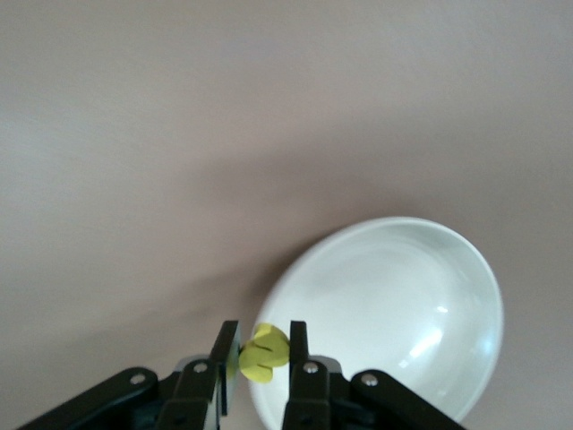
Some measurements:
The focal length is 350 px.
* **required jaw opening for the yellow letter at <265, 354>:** 1.0 inches
